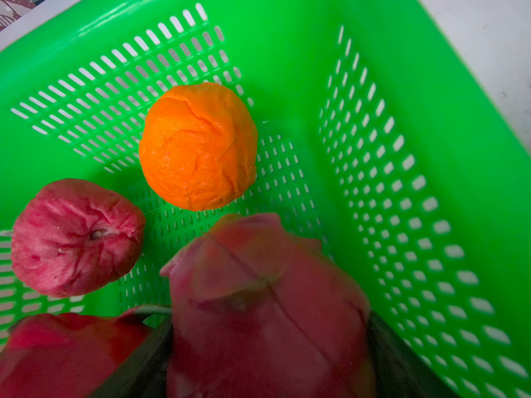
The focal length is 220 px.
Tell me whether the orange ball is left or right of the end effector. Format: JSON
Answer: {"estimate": "left"}
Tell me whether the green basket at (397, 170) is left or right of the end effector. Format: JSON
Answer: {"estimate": "right"}
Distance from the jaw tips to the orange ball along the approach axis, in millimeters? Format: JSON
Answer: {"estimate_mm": 48}
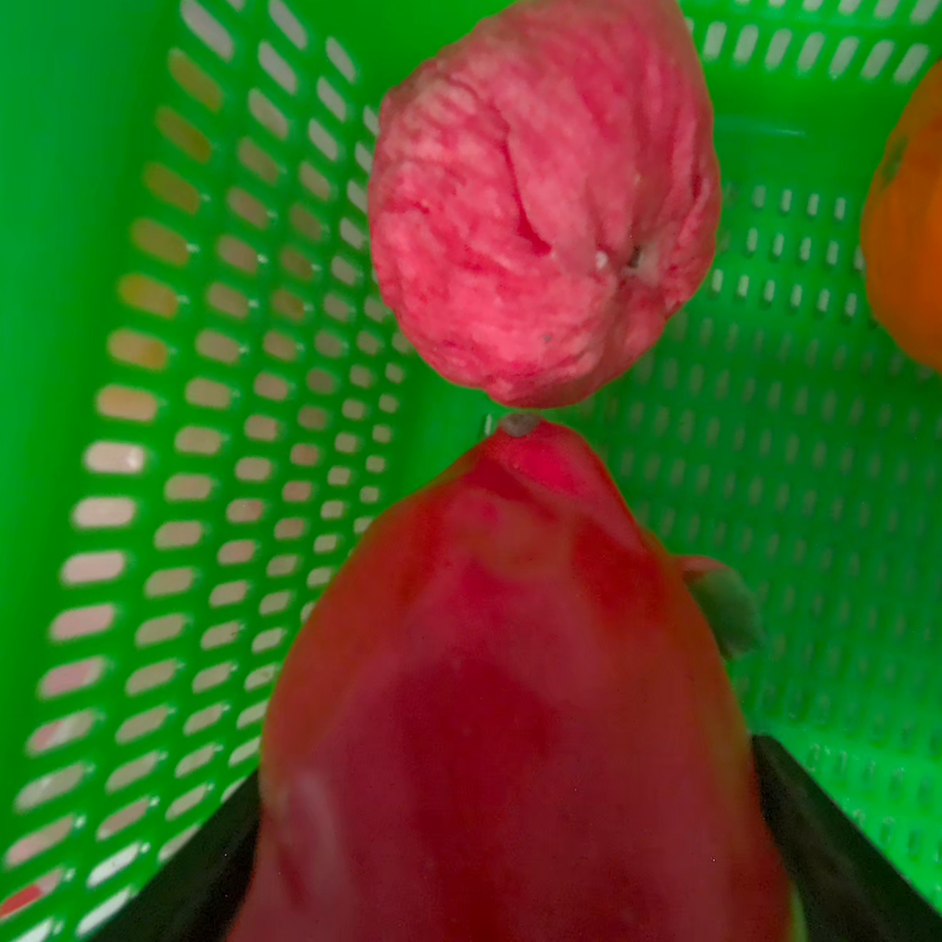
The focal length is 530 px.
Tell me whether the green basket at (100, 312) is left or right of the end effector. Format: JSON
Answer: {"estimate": "left"}
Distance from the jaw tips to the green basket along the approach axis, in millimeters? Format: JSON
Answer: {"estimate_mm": 16}
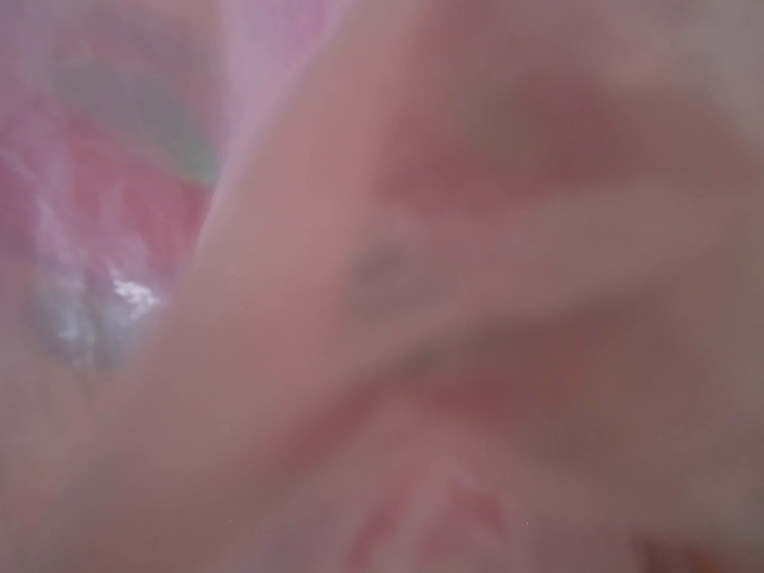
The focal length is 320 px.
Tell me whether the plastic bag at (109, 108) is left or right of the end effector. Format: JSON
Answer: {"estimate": "left"}
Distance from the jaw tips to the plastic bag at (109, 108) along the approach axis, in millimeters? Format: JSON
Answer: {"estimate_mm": 37}
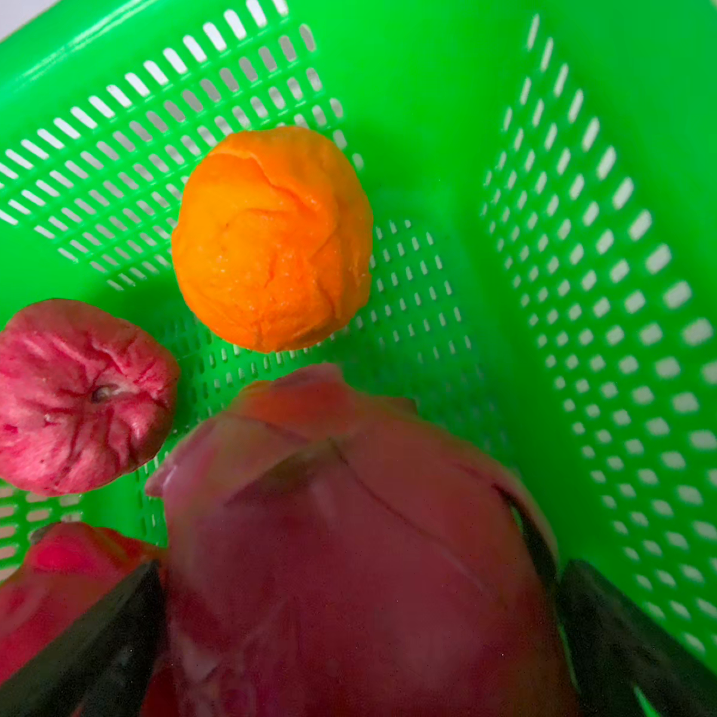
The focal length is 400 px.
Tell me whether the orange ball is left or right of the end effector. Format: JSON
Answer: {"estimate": "left"}
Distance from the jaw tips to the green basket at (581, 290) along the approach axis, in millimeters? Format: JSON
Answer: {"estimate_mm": 51}
